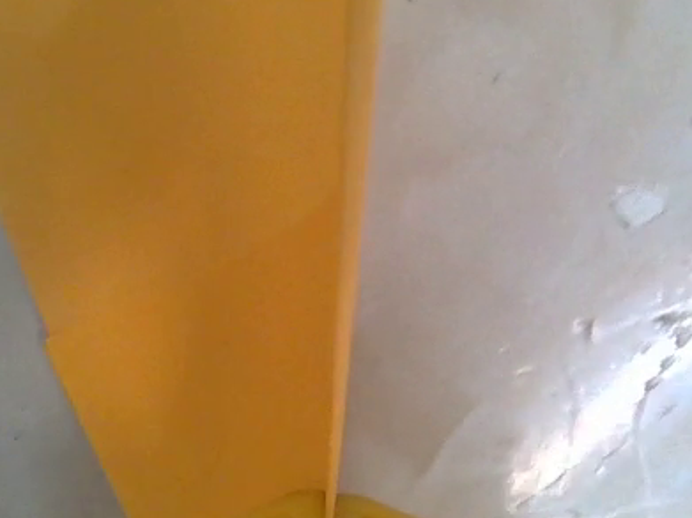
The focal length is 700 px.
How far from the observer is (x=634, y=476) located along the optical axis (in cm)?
10.6

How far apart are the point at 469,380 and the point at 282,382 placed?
0.093 ft

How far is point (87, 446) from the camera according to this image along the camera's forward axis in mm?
105

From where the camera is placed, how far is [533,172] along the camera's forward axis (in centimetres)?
10.4

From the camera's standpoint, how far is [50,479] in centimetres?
10.5

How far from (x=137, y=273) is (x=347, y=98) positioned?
0.133 ft

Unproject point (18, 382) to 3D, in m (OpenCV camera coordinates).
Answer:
(-0.050, 0.019, 0.105)

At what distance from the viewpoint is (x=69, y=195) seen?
102mm

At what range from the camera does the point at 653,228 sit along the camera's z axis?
105 mm

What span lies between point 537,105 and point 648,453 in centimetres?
5.5

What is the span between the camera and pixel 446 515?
0.347 ft

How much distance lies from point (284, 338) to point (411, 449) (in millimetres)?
26

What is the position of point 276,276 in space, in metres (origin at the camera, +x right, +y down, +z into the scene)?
(-0.010, 0.003, 0.103)

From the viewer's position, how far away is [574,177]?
0.343 feet

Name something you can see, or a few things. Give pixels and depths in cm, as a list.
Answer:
- folded paper [193, 147]: 10.2 cm
